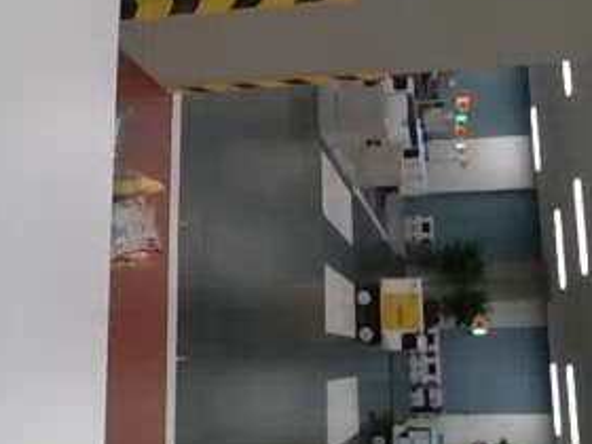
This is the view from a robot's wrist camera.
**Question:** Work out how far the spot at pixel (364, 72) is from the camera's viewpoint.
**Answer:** 9.7 ft

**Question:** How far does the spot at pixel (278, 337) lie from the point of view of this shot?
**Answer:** 16.4 ft

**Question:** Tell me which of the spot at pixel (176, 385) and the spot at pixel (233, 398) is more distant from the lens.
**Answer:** The spot at pixel (233, 398)

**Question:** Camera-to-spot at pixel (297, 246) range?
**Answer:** 18.6 ft

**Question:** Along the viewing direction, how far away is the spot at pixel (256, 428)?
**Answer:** 14.3 ft

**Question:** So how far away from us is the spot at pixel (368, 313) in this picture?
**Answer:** 29.6 ft

